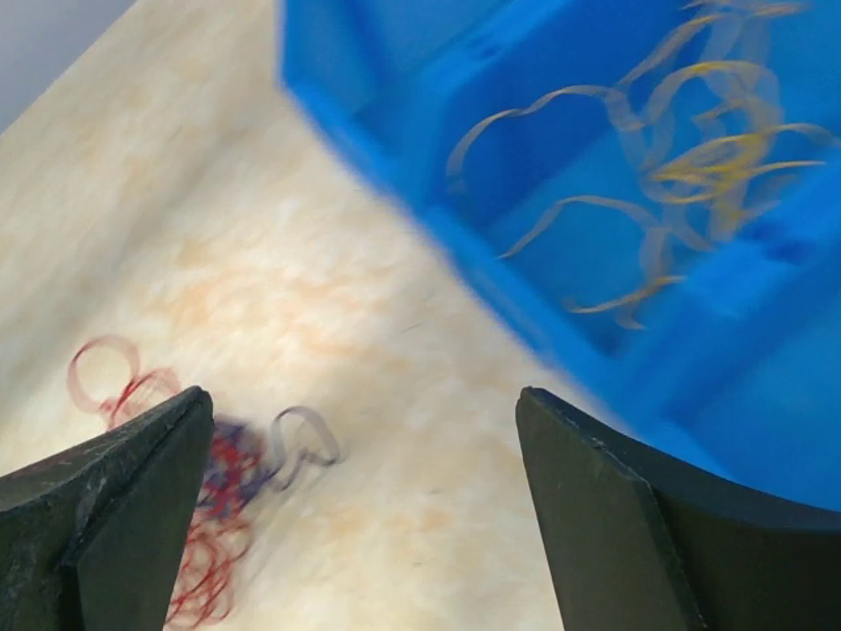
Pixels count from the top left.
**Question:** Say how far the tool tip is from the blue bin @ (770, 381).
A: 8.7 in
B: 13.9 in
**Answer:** A: 8.7 in

